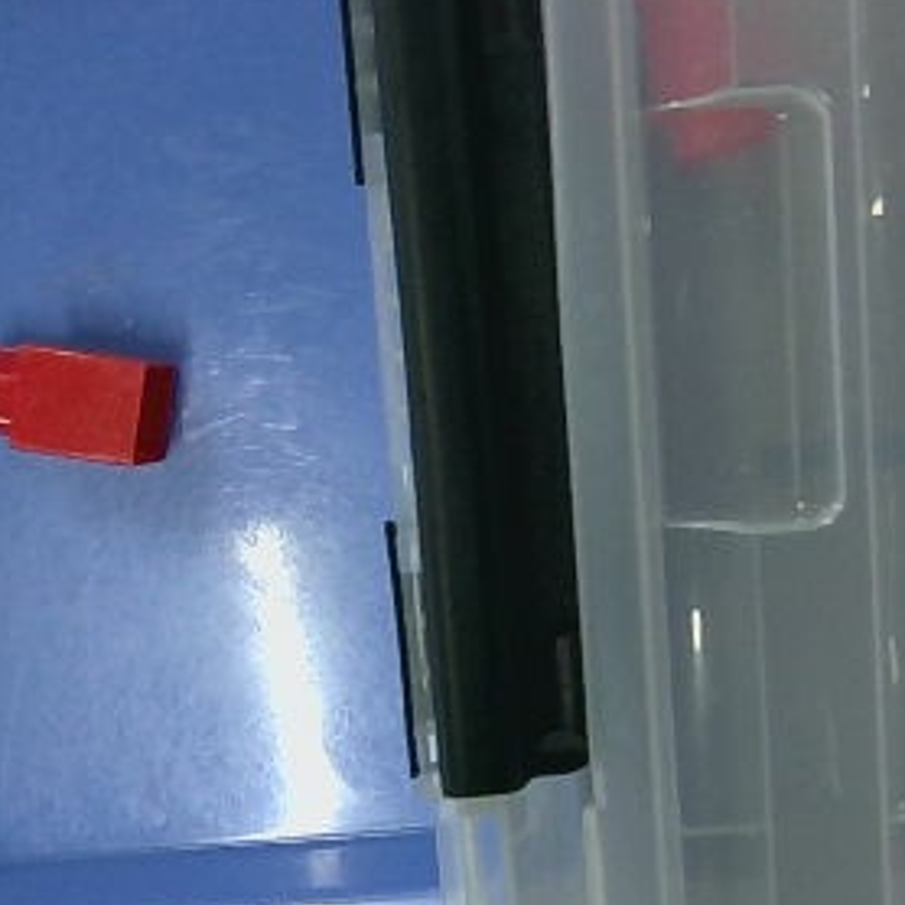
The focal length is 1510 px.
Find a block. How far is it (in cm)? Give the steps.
Location: (73, 398)
Edge pixels: (58, 458), (72, 348)
Span in pixels = √((72 - 58)² + (458 - 348)²) = 111 px
Physical span ≈ 3.2 cm
Depth = focal length · physical span / span in pixels = 1510 · 3.2 / 111 = 43.5 cm
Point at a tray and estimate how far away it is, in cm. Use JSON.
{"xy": [8, 825], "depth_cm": 47.7}
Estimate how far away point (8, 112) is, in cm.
45.3
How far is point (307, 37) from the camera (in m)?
0.45
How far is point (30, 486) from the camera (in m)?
0.47
